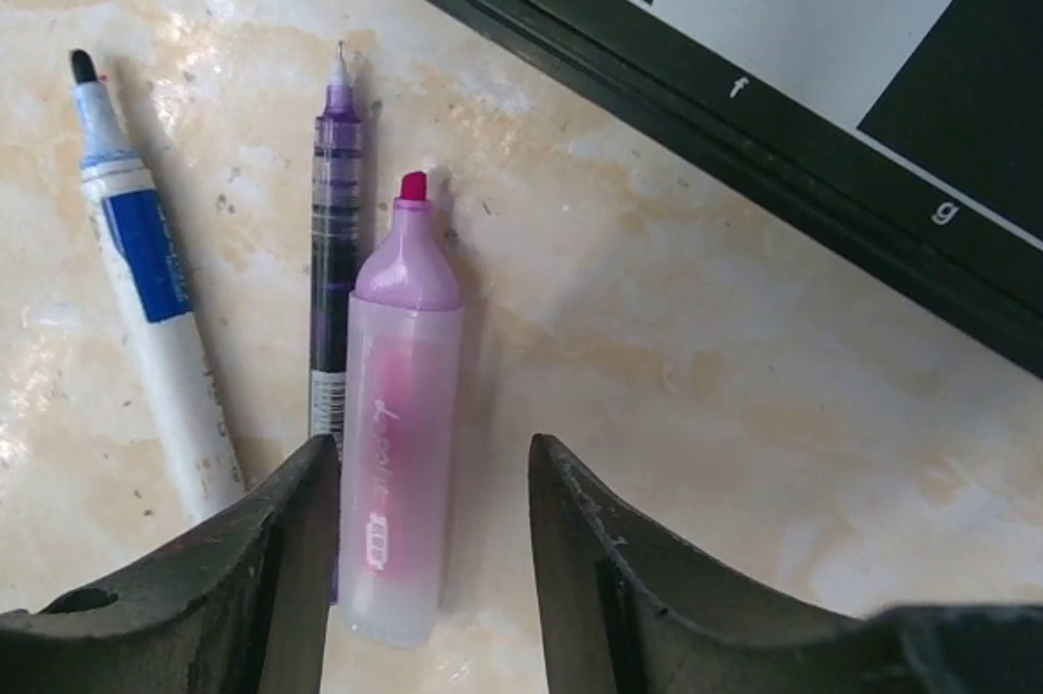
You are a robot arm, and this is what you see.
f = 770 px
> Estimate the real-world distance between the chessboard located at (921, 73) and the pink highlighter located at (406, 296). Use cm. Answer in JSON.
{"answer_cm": 9.1}
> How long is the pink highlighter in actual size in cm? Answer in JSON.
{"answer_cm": 10.3}
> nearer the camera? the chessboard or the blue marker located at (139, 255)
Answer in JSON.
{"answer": "chessboard"}
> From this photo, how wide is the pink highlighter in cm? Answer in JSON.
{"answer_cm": 2.3}
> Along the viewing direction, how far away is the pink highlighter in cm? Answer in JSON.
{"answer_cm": 14.8}
